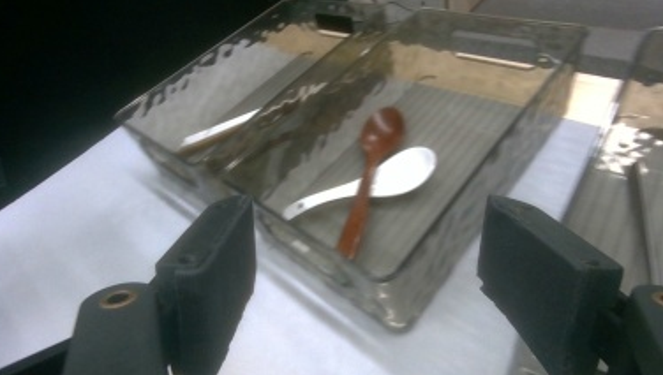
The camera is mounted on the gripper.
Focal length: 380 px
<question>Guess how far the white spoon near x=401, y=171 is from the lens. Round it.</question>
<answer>31 cm</answer>
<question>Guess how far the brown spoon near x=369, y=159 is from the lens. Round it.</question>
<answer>33 cm</answer>
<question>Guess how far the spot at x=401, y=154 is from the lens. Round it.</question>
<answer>32 cm</answer>
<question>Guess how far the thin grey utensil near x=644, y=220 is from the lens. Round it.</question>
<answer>26 cm</answer>
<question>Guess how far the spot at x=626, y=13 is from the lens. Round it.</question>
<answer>154 cm</answer>
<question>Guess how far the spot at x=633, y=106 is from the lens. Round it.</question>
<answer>31 cm</answer>
